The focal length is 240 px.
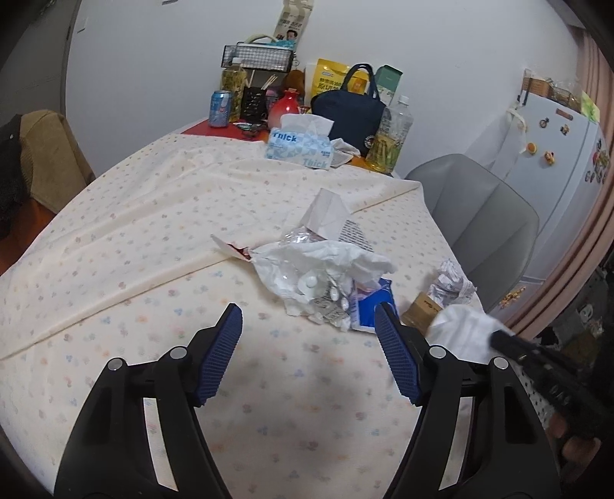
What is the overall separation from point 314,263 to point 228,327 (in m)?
0.10

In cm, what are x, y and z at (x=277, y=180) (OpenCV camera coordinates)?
(-5.0, -11.2, 39.1)

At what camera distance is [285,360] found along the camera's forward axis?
177mm

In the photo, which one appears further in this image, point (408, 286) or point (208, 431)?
point (408, 286)

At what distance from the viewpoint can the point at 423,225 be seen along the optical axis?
0.43 m

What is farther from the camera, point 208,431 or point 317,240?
point 317,240

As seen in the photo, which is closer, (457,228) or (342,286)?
(342,286)

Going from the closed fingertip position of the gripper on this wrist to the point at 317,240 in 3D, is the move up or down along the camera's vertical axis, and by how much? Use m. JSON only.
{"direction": "up", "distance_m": 0.041}

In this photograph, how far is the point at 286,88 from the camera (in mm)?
764

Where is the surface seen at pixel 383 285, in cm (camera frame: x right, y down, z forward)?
(8.0, 4.1, 23.7)

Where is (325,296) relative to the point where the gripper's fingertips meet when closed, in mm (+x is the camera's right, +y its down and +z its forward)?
(15, 5, 53)

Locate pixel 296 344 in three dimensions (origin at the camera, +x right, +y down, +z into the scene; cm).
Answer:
(-0.9, 8.5, 19.1)

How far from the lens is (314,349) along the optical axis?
191mm

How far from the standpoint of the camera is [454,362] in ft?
0.20

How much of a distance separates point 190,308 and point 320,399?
0.14 m

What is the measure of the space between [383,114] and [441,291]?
51.0 cm

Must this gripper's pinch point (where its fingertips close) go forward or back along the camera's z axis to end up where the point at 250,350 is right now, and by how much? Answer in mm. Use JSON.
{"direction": "forward", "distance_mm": 46}

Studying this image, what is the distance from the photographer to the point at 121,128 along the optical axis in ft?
2.78

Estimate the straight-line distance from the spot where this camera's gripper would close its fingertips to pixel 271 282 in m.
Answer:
0.07

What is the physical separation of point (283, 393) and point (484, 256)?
2.125 ft

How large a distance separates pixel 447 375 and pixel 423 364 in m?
0.01

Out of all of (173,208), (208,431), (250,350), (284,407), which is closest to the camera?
(208,431)

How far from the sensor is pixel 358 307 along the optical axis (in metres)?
0.21

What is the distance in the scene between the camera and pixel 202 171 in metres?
0.33

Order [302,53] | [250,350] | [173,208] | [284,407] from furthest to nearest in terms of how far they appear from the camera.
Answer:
[302,53] → [173,208] → [250,350] → [284,407]

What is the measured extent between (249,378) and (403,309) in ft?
0.60

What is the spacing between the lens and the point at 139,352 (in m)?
0.14
